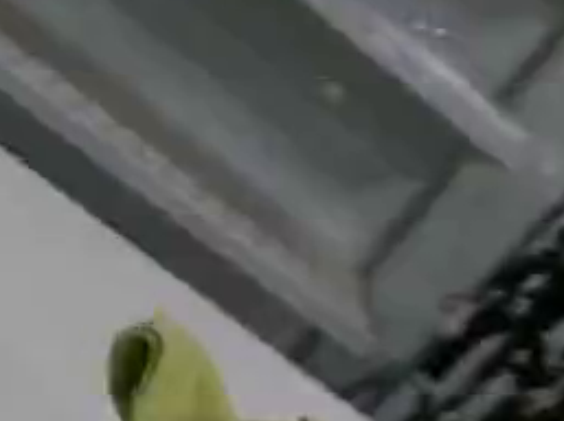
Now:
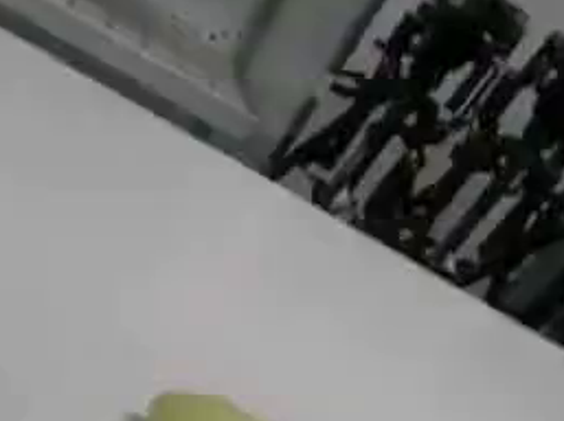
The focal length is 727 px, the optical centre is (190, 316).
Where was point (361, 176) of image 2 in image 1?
[469, 401]
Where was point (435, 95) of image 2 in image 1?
[549, 337]
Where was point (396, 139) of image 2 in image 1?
[506, 372]
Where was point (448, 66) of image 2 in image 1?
[563, 313]
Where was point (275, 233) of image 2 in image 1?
out of view
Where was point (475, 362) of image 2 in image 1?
out of view
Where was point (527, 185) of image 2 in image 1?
out of view
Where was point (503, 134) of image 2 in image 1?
out of view
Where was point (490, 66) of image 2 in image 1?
out of view
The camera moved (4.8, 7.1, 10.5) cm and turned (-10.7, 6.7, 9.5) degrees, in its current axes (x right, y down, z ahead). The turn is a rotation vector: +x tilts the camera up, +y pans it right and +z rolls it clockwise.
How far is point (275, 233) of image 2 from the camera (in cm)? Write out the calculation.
Same point in image 1: out of view, so can't triangulate
Depth ≈ 51.3 cm
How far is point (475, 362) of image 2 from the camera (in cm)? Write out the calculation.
Same point in image 1: out of view, so can't triangulate
Depth ≈ 53.6 cm
